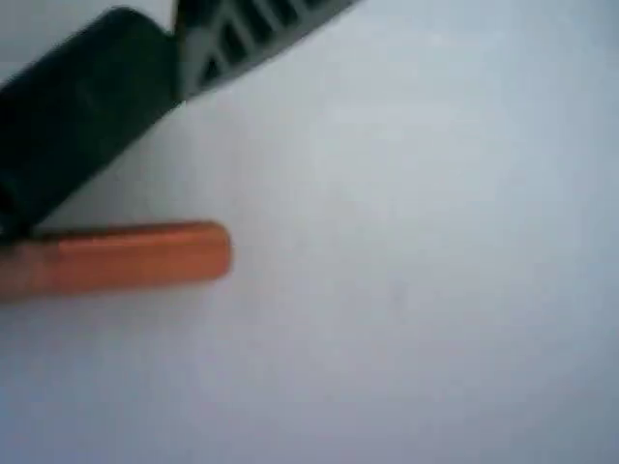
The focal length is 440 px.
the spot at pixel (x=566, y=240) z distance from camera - 0.163 m
